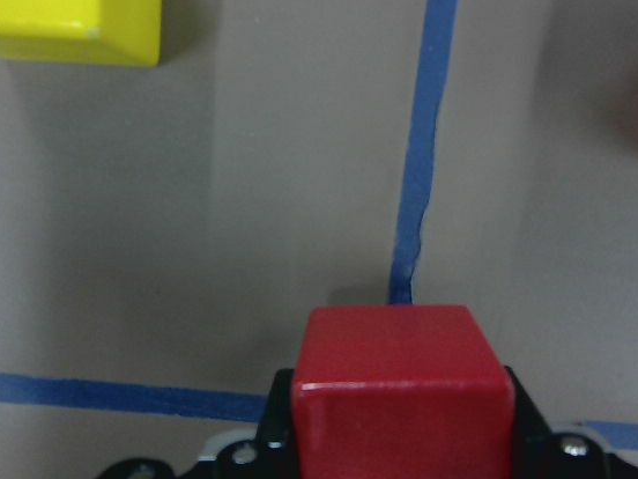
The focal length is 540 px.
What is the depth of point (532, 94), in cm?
17.7
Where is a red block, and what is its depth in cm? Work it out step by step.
Location: (405, 390)
Endpoints: (292, 392), (512, 392)
Span in pixels = 512 - 292 = 220 px
Real span ≈ 5.0 cm
Distance from the camera = focal length * real span / span in pixels = 540 * 5.0 / 220 = 12.3 cm
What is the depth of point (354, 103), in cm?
17.4
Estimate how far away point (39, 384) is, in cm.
17.8
